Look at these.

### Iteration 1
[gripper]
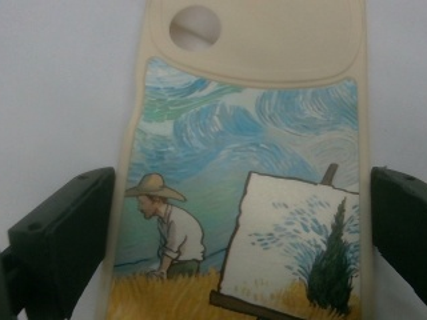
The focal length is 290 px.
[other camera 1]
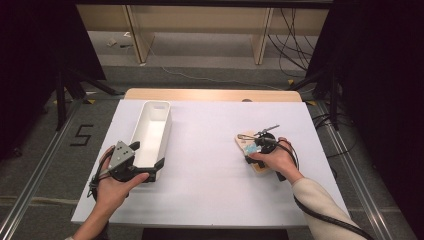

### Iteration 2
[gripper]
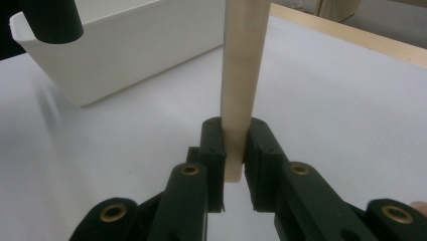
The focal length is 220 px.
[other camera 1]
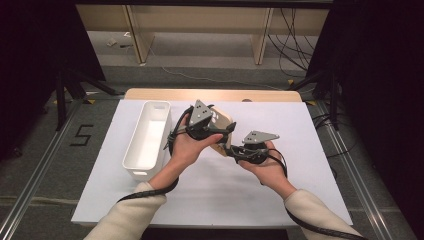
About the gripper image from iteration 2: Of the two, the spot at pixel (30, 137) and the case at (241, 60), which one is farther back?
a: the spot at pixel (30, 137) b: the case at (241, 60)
a
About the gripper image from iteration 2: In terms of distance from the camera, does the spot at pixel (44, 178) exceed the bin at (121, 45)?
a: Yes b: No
b
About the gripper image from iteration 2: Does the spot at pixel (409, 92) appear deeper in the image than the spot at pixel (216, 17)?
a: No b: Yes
a
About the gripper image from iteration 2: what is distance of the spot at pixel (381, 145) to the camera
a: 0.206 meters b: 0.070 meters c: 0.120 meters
a
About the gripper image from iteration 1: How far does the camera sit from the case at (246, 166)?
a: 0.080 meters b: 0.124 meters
a
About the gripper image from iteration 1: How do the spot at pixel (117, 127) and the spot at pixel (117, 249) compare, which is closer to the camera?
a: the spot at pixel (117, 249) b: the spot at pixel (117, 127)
a
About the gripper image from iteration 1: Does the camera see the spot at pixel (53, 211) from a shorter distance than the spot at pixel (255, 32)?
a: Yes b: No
a
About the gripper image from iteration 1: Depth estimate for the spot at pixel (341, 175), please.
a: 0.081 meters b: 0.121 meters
a
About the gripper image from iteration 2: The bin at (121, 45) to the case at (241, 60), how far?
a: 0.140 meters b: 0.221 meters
b
